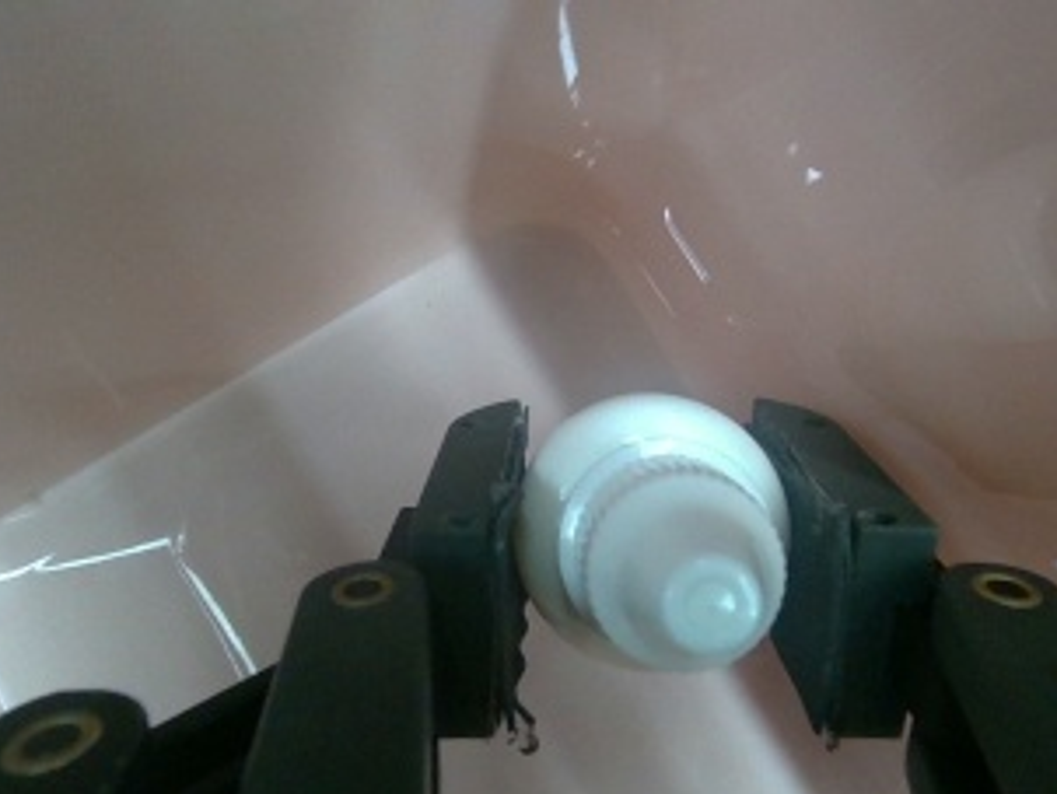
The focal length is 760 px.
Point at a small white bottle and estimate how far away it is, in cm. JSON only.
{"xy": [656, 501], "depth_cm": 7.7}
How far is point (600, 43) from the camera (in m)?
0.158
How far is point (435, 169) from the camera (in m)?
0.154
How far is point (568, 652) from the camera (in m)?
0.145
